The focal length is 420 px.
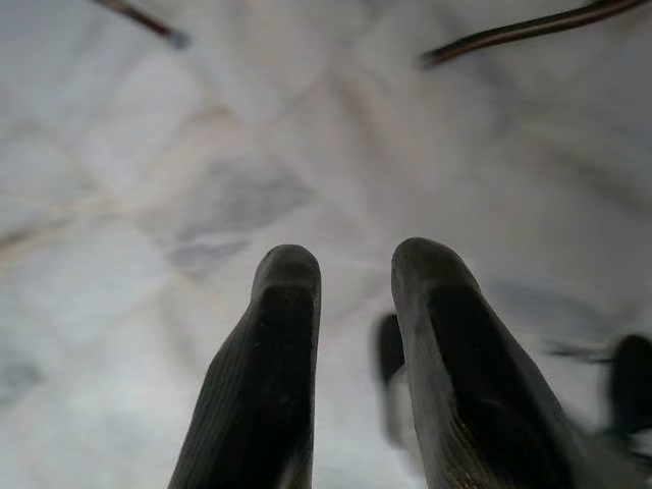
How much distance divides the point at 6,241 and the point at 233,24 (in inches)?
23.51

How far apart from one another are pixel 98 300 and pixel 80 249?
0.103 metres

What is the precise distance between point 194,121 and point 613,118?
776mm

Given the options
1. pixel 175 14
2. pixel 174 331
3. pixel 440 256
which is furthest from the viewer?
pixel 175 14

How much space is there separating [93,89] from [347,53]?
0.492 metres

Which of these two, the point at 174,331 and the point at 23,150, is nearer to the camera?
the point at 174,331

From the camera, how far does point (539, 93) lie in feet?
2.481

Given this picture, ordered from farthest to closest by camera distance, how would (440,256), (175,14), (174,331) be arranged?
(175,14), (174,331), (440,256)

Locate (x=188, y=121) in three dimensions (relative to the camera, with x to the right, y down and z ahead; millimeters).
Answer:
(-261, -228, 753)

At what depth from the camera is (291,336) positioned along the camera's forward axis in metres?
0.064

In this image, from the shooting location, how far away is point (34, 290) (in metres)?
0.764

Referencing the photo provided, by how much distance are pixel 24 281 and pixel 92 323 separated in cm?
16.6

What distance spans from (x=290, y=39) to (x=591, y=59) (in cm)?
56.0

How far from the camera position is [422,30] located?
29.71 inches

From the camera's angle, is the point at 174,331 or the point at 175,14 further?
the point at 175,14

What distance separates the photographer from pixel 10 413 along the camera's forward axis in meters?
0.741

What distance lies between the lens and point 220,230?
69.1 cm

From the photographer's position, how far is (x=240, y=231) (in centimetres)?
68.0

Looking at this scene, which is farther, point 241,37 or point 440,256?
point 241,37

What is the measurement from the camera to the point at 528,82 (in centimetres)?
75.5

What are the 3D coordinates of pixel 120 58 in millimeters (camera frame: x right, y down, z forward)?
(-405, -360, 786)

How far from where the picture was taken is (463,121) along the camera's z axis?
736mm

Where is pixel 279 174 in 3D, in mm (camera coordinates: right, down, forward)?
(-87, -119, 694)
